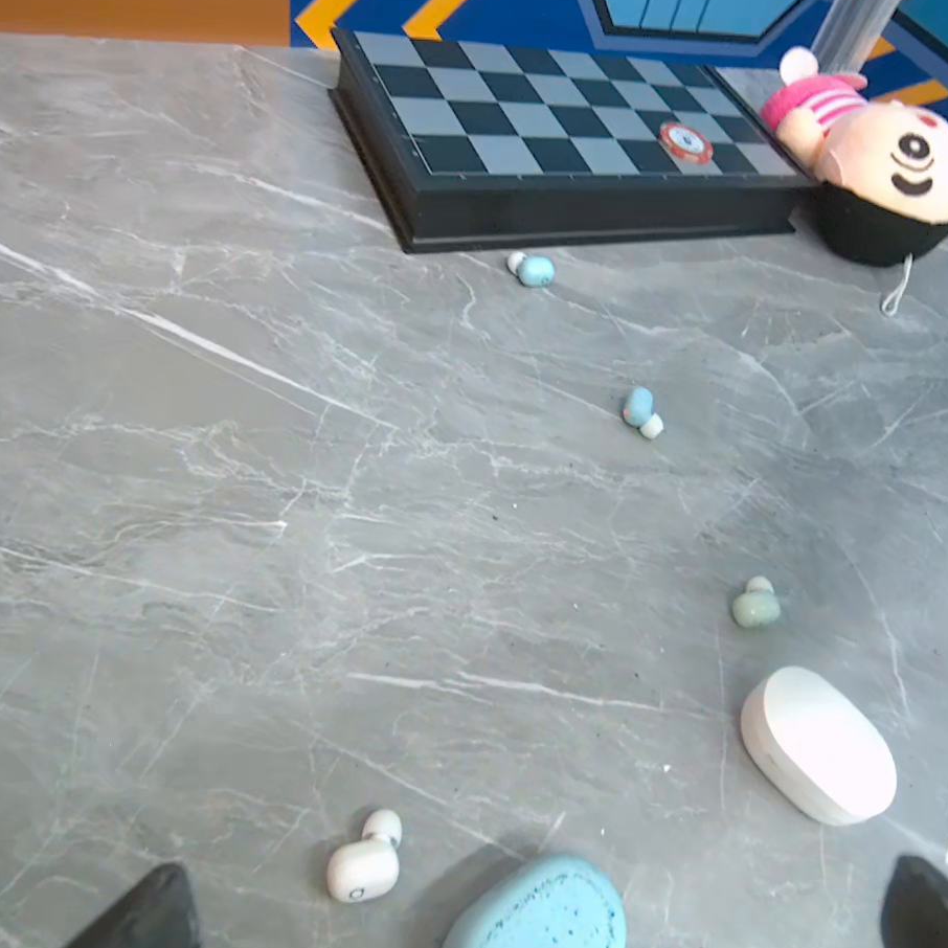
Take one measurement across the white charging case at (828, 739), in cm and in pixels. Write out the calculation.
True size ~ 4.3 cm
Opposite edges: (779, 789), (858, 710)
Size in the image = sqrt((858 - 779)**2 + (789 - 710)**2) = 112 px
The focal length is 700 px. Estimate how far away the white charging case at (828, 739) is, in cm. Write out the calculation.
Depth = focal length * true size / size in the image = 700 * 4.3 / 112 = 26.9 cm
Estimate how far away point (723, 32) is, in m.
0.707
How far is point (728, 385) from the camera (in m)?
0.416
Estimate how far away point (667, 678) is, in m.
0.295
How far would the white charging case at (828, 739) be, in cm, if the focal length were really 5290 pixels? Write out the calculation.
Depth = focal length * true size / size in the image = 5290 * 4.3 / 112 = 203.1 cm
